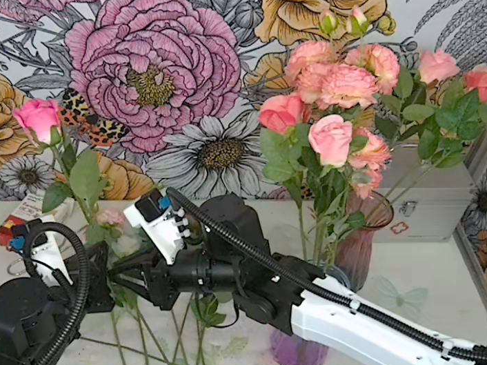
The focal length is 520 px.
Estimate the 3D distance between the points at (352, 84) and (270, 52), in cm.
37.5
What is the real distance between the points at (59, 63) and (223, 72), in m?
0.32
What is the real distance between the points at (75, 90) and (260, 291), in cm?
65.6
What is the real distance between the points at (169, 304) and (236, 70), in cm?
55.7
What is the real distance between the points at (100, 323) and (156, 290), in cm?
37.9
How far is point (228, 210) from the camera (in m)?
0.61
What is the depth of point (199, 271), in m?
0.66
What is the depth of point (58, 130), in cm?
65.2
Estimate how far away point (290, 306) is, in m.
0.57
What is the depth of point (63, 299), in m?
0.63
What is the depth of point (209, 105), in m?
1.08
